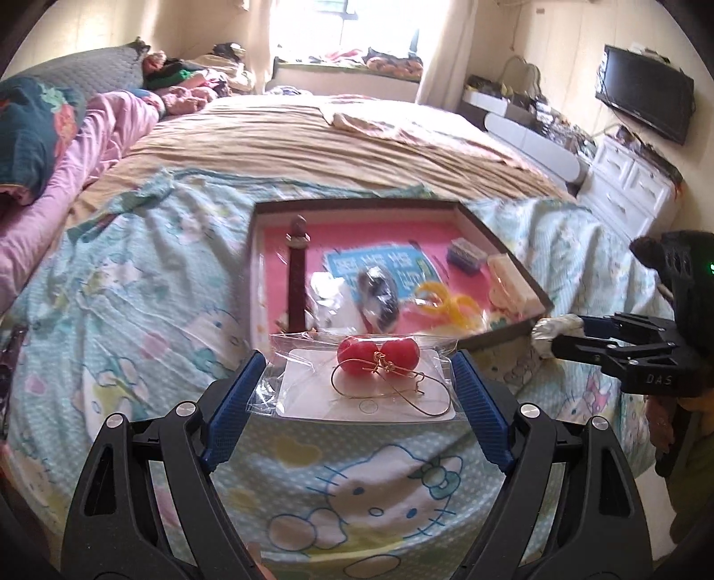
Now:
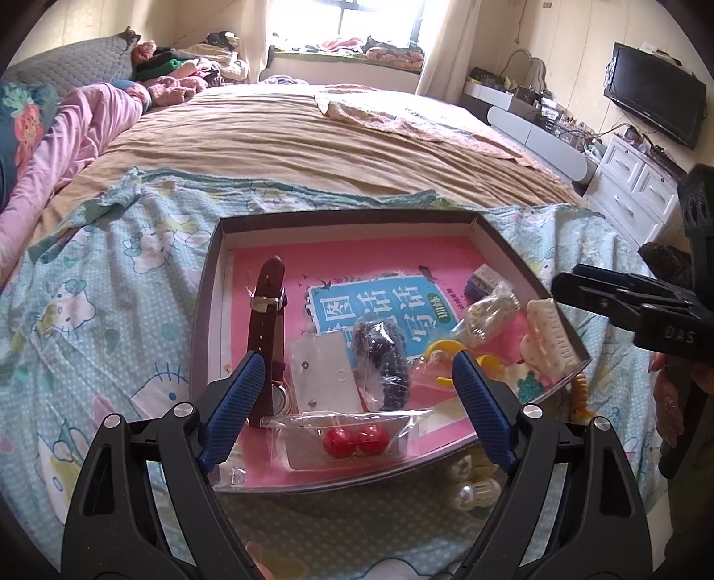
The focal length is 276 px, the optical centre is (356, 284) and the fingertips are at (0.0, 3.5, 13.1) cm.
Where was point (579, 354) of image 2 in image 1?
[544, 302]
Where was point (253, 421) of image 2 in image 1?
[285, 332]
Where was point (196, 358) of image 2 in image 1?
[241, 297]
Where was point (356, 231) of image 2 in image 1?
[360, 215]
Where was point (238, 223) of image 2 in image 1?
[268, 207]
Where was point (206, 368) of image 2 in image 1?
[249, 304]
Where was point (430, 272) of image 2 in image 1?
[418, 244]
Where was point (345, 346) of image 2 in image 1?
[352, 290]
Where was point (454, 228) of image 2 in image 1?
[440, 213]
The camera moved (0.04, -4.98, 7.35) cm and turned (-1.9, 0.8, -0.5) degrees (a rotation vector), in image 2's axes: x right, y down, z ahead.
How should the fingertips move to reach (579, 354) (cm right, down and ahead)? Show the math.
In image 1: (544, 302)
Lens distortion: too large to triangulate
Depth ≈ 18.5 cm
Right of the camera ≈ 20.5 cm
Down from the camera ≈ 6.4 cm
Offset = (right, down, depth) - fingertips = (20.5, 6.4, 18.5) - (0.0, 3.5, 13.1) = (20.5, 2.9, 5.4) cm
Between the fingers? no
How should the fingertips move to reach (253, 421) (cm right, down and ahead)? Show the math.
In image 1: (285, 332)
Lens distortion: too large to triangulate
Depth ≈ 13.4 cm
Right of the camera ≈ -5.8 cm
Down from the camera ≈ 7.7 cm
Offset = (right, down, depth) - fingertips = (-5.8, 7.7, 13.4) - (0.0, 3.5, 13.1) = (-5.8, 4.2, 0.3) cm
Between the fingers? no
